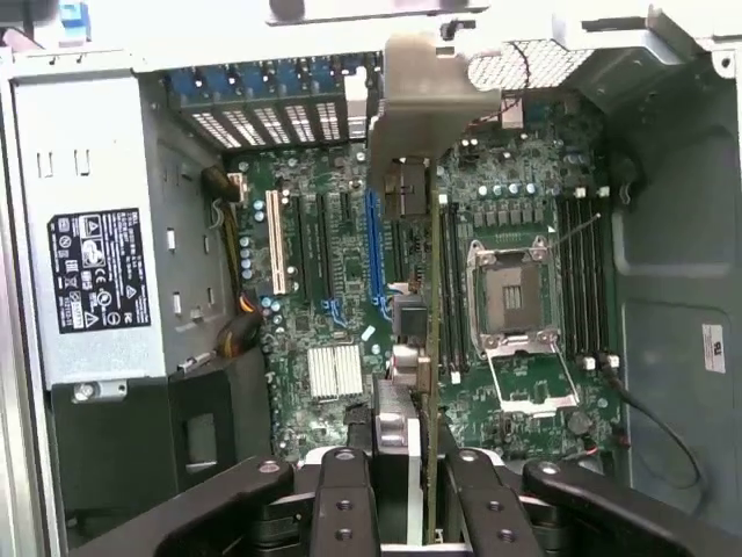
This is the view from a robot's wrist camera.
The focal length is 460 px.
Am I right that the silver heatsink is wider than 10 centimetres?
No
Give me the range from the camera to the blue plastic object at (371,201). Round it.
Depth: 39 centimetres.
